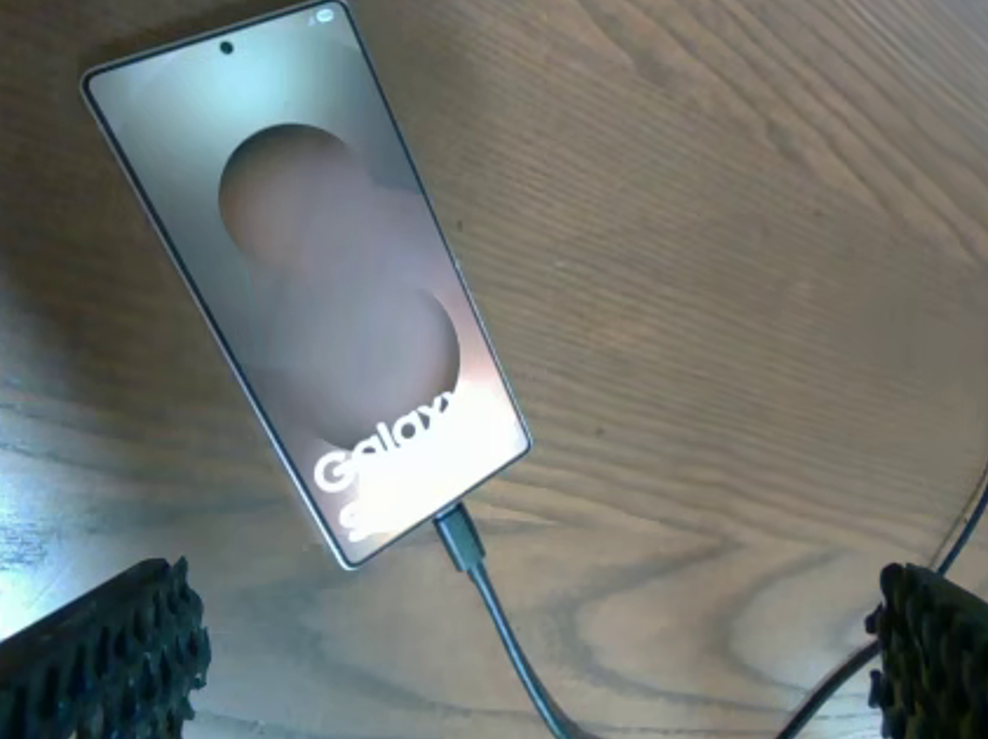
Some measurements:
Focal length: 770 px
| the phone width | 7.7 cm. |
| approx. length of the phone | 16.1 cm. |
